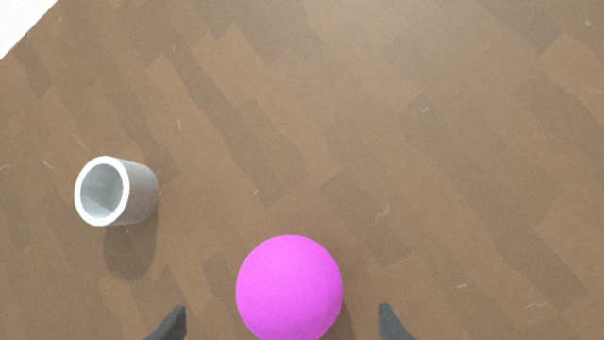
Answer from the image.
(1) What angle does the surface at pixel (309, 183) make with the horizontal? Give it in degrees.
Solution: 0
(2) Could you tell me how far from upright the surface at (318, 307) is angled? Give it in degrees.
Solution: 40
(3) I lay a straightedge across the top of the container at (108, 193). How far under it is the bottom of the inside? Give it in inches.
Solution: 0.9
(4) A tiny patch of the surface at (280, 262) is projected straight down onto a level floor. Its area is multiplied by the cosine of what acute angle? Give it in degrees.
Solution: 37
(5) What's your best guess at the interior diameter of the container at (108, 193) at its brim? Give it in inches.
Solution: 1.5
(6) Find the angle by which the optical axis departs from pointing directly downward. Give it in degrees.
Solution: 20
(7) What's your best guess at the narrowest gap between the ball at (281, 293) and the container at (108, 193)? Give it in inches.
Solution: 3.7
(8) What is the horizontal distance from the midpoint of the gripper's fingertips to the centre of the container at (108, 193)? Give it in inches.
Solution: 6.3
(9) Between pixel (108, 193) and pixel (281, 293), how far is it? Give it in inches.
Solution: 6.8
